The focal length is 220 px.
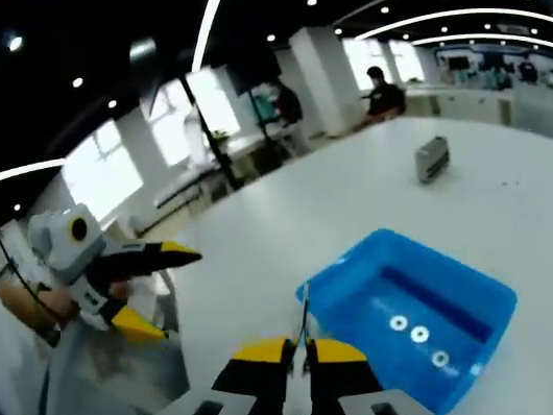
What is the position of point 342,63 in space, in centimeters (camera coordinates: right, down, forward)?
(111.4, -267.8, 328.6)

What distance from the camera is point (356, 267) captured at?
0.709ft

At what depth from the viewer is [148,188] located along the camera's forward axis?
3.633 m

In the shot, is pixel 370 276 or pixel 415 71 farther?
pixel 415 71

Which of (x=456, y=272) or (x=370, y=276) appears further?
(x=370, y=276)

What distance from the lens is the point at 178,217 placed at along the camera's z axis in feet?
12.063

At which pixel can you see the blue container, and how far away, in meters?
[450,272], 0.147 meters

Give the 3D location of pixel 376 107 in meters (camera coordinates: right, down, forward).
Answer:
(1.032, -1.103, 2.039)

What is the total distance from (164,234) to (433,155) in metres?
3.637

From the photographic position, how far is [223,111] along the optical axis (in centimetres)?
385.5

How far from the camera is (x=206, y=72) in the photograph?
350.5 cm

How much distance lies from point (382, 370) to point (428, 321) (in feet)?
0.213

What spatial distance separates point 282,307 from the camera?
0.252 m

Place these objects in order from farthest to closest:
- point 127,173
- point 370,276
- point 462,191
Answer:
point 127,173 → point 462,191 → point 370,276

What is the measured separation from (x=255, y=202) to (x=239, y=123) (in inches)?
151.31

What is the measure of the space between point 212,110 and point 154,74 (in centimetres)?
356.5

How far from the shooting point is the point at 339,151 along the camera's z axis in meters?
0.729

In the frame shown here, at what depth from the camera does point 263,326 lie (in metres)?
0.234

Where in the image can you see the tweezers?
(304, 319)
